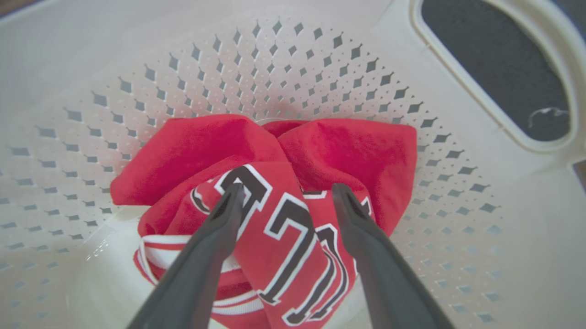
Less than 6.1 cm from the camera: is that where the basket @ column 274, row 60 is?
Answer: no
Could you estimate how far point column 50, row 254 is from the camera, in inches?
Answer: 5.6 in
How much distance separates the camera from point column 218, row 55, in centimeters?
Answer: 12.9 cm
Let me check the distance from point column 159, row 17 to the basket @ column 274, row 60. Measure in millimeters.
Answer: 66 mm
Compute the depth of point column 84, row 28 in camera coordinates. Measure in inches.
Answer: 3.1 in
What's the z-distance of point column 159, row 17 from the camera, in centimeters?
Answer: 9.4 cm
